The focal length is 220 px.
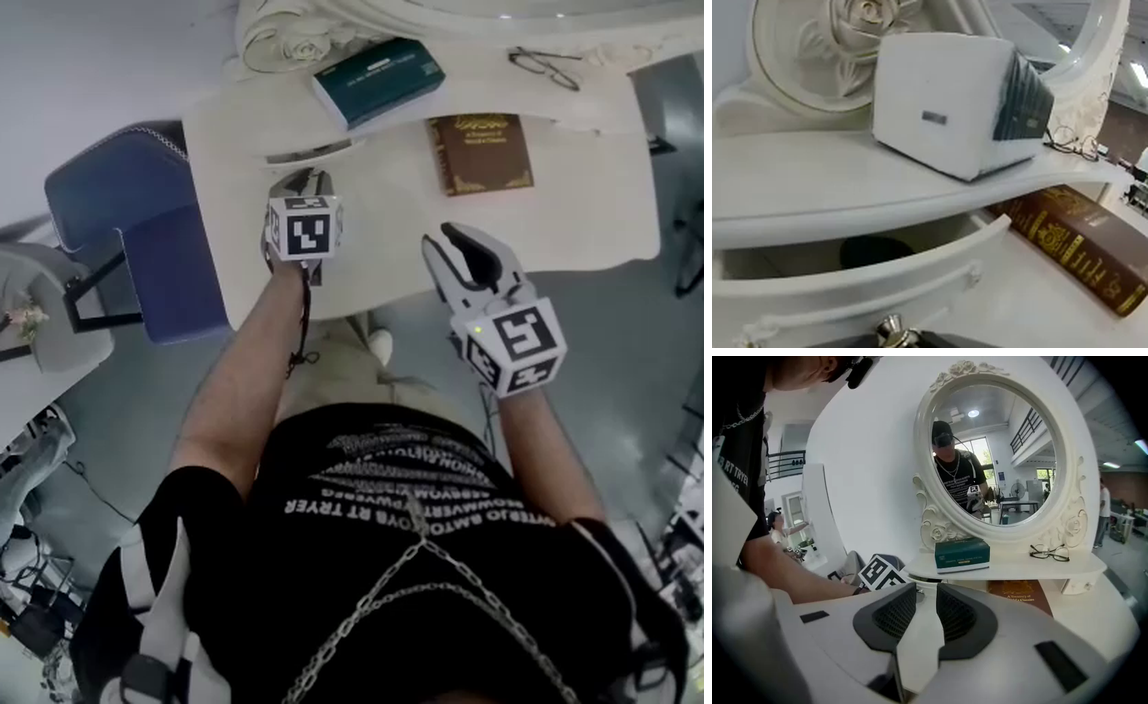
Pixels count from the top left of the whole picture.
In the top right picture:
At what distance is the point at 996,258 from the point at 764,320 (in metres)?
0.206

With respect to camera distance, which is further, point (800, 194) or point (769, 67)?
point (769, 67)

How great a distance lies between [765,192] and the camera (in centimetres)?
8.0

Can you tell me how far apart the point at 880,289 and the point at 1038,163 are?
0.688ft

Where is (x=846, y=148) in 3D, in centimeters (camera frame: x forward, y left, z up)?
(14.9, 5.6, 1.9)

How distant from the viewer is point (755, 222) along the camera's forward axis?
63 millimetres

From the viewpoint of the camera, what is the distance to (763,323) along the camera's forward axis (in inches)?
2.33

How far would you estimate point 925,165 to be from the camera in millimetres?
140

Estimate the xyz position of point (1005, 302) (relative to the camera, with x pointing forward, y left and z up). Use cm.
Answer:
(16.3, -6.6, -10.2)

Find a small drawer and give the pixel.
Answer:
(850,281)

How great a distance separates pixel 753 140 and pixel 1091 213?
1.214ft

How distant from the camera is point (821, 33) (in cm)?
15.2

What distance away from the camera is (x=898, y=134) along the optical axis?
14.7 centimetres

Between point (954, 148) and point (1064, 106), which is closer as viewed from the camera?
point (954, 148)

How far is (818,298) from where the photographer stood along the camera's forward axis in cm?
6.8

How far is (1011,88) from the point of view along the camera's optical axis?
11.0 cm

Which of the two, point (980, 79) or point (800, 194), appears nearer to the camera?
point (800, 194)

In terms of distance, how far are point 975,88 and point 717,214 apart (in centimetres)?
12.3
